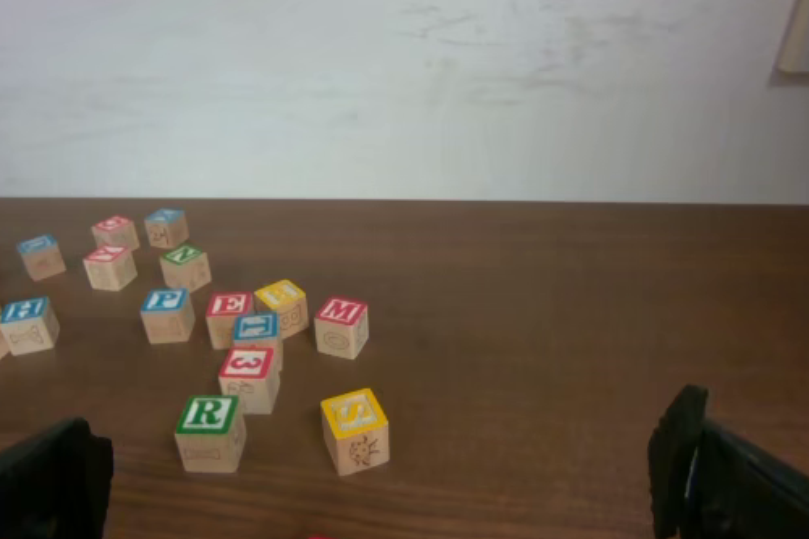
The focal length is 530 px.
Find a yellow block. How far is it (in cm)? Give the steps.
Pixel: (355, 415)
Opposite edges: (329, 420), (378, 405)
Apparent size = √((378 − 329)² + (420 − 405)²) = 51 px
Real size ≈ 2.9 cm
Distance from the camera = focal length × real size / apparent size = 530 × 2.9 / 51 = 30.1 cm
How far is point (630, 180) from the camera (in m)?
0.58
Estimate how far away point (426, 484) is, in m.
0.29
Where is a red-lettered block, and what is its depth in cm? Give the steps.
Pixel: (342, 318)
Opposite edges: (341, 298), (341, 356)
Apparent size = 356 − 298 = 58 px
Real size ≈ 4.2 cm
Distance from the camera = focal length × real size / apparent size = 530 × 4.2 / 58 = 38.4 cm
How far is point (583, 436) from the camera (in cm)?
31.0
